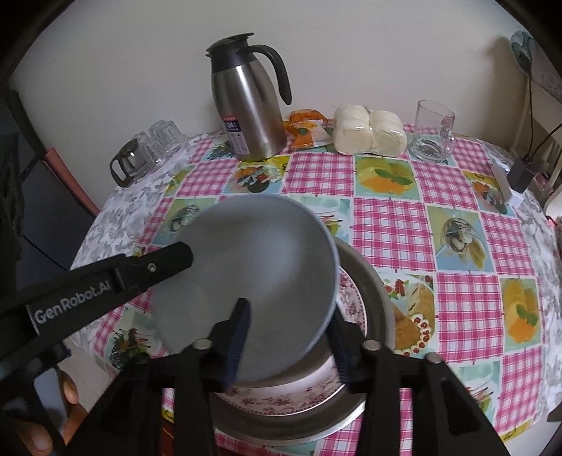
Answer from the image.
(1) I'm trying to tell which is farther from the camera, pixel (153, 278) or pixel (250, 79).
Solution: From the camera's viewpoint, the farther of pixel (153, 278) and pixel (250, 79) is pixel (250, 79).
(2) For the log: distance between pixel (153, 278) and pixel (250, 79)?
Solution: Between pixel (153, 278) and pixel (250, 79), the distance is 376 millimeters.
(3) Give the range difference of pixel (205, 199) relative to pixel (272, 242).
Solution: The depth of pixel (205, 199) minus the depth of pixel (272, 242) comes out to 273 millimeters.
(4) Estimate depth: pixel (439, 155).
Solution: Measured from the camera, pixel (439, 155) is 333 millimeters away.
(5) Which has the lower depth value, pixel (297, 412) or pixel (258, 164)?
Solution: Comparing pixel (297, 412) with pixel (258, 164), the nearer to the camera is pixel (297, 412).
